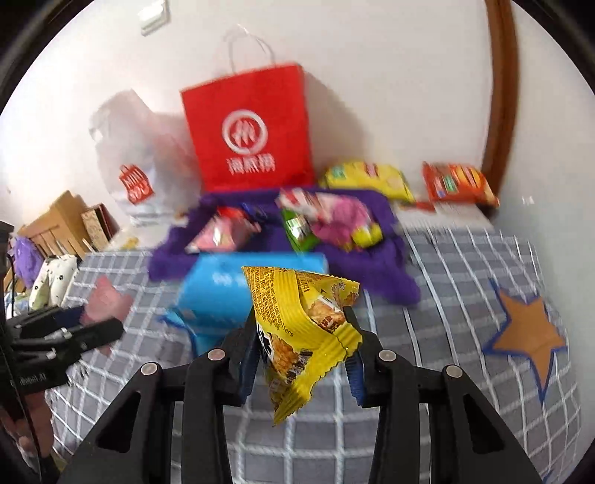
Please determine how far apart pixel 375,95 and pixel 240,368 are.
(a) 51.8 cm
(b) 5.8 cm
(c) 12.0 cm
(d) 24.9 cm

(a) 51.8 cm

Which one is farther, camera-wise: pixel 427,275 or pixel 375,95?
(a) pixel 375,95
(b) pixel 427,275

(a) pixel 375,95

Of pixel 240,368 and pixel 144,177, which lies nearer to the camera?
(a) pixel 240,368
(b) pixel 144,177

(a) pixel 240,368

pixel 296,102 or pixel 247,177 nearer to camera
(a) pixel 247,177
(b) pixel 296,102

(b) pixel 296,102

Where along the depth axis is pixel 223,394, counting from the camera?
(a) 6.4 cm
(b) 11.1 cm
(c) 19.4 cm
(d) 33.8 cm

(a) 6.4 cm

